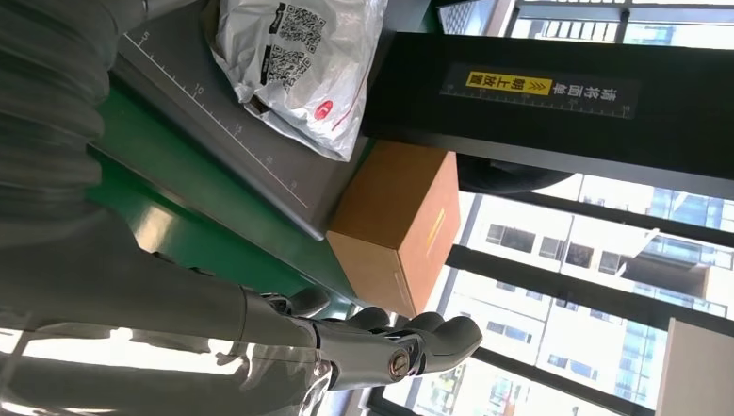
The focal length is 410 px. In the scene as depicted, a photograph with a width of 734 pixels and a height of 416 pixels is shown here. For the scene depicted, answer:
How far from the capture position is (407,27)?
58.2 centimetres

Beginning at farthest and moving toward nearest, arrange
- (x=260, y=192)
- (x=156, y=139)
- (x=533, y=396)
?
1. (x=533, y=396)
2. (x=260, y=192)
3. (x=156, y=139)

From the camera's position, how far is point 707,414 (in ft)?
6.368

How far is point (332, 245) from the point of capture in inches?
23.32

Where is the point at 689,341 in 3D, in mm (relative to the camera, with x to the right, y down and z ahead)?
(1723, 711, 2109)

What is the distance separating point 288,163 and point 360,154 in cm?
16.4

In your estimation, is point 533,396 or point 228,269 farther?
point 533,396

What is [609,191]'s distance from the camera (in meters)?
3.671

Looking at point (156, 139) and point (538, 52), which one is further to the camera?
point (538, 52)

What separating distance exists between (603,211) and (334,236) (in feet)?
12.244

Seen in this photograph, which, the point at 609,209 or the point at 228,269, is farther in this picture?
the point at 609,209

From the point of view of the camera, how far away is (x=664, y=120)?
39.0cm

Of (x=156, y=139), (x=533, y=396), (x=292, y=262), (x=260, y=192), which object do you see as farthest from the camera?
(x=533, y=396)

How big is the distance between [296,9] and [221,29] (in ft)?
0.177

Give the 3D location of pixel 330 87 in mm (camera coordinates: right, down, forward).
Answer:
(-28, -94, 317)

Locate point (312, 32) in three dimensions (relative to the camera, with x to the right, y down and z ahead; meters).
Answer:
(-0.039, -0.126, 0.293)

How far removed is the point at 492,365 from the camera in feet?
9.891

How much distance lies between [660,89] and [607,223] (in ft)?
11.960

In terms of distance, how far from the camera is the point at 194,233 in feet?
1.269

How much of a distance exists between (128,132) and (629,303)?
134.57 inches

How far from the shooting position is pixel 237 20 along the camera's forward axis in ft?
0.922

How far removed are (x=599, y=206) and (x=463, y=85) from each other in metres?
3.736

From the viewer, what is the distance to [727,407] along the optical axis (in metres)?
1.941
